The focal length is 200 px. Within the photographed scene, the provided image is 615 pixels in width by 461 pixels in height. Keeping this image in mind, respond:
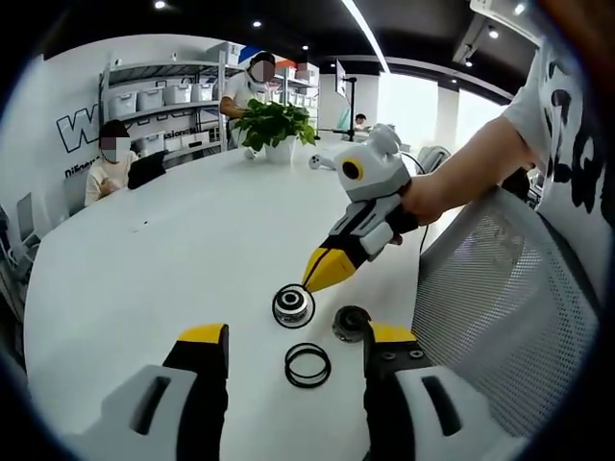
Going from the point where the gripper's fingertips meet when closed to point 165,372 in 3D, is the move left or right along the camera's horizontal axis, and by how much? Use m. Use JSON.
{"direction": "left", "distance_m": 0.056}

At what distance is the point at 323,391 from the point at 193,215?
0.46m

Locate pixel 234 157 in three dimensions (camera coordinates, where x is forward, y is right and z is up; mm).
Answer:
(1027, -382, 416)

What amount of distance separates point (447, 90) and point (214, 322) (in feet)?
19.86

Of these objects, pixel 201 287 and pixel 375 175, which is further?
pixel 201 287

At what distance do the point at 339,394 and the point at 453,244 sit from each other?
29.0cm

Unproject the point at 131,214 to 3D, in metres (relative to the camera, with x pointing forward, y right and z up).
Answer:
(0.454, -0.528, 0.057)

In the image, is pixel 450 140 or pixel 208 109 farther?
pixel 450 140

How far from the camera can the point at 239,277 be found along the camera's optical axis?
284mm

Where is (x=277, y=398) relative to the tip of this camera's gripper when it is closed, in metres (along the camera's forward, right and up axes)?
(0.029, -0.029, -0.098)

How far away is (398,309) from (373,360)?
19.9cm

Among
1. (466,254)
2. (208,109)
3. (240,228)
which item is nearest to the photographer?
(466,254)

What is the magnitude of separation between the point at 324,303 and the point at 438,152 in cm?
86.0

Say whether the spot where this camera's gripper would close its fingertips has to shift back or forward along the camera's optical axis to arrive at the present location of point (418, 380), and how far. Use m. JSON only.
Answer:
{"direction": "back", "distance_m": 0.067}

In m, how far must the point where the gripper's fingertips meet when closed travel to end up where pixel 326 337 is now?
0.11

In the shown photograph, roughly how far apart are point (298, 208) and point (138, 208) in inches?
20.13

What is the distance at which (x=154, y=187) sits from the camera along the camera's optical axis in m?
0.65

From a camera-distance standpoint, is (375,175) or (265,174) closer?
(375,175)

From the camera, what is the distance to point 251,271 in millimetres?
296

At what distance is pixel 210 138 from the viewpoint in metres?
2.49

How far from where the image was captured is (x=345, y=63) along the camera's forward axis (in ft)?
13.18

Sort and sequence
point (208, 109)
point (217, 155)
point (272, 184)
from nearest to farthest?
point (272, 184)
point (217, 155)
point (208, 109)

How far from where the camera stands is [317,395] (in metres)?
0.15

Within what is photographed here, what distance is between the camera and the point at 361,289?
271 mm

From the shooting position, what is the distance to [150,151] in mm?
1593

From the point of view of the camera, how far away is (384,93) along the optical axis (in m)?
4.04

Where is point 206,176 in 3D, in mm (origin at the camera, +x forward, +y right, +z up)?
(732, -395, 230)
